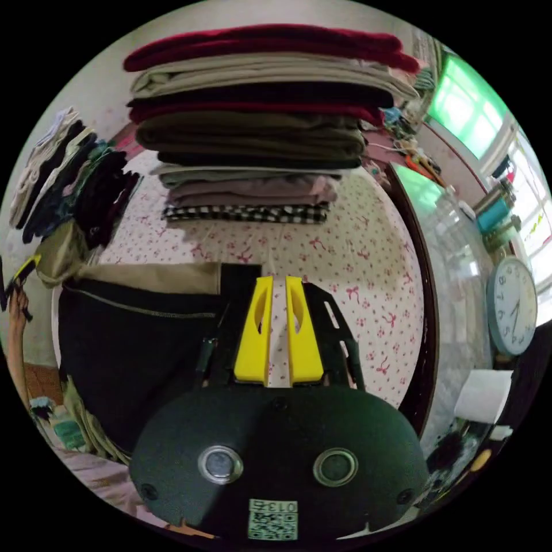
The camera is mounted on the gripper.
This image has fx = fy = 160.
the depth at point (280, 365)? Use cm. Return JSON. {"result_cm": 26.6}
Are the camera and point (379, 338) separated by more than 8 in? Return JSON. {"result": true}
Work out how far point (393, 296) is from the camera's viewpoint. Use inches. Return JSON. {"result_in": 12.1}
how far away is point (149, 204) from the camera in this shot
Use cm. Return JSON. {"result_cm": 38.1}
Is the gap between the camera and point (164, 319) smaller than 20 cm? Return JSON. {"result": false}
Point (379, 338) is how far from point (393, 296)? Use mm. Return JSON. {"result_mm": 100}
